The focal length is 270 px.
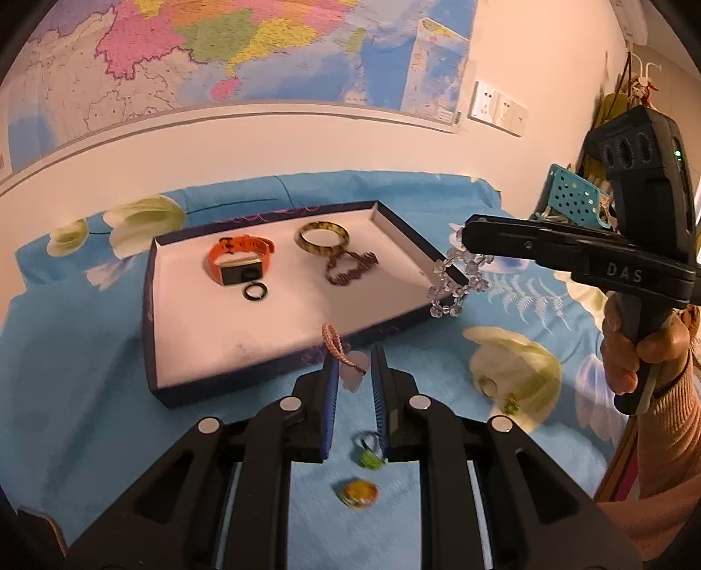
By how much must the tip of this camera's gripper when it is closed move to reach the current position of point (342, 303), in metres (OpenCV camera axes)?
(-0.009, -0.016, 0.121)

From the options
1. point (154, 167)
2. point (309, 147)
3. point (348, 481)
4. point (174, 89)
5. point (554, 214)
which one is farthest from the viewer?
point (554, 214)

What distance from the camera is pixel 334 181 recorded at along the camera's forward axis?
39.2cm

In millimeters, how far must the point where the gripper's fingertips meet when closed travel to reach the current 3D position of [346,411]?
71

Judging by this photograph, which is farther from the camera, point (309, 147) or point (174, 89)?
point (309, 147)

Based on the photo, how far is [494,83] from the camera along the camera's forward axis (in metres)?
0.40

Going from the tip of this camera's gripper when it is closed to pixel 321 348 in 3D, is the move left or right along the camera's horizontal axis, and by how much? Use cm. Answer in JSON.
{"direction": "left", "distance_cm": 2.1}

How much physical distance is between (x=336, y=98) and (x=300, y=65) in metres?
0.08

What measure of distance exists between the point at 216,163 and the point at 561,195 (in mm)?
1063

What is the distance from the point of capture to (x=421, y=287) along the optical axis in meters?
0.29

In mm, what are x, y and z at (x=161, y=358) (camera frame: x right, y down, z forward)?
(-150, 60, 166)

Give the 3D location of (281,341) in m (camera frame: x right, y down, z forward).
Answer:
(-0.057, 0.047, 0.208)

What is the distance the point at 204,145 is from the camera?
0.28m

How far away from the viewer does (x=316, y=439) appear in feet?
0.22

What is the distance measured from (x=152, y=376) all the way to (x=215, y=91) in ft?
1.03

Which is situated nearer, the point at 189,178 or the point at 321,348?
the point at 321,348

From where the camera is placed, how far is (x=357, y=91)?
32.5 cm

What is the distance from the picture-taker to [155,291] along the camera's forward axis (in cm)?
20.4

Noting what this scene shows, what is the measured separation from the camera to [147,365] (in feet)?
0.45

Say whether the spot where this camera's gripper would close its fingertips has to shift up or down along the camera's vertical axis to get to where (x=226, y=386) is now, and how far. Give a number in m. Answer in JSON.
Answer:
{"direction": "down", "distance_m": 0.035}

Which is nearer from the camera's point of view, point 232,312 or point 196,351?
point 196,351

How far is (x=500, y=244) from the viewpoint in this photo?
0.422ft

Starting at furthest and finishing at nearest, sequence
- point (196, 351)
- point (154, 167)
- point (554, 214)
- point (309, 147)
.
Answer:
point (554, 214) > point (309, 147) > point (154, 167) > point (196, 351)

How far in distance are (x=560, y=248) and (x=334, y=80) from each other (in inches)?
13.92

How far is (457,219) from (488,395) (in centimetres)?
33.1

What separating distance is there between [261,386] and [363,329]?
86 mm

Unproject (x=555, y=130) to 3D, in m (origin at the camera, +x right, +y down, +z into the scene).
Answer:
(0.683, -0.513, 0.604)
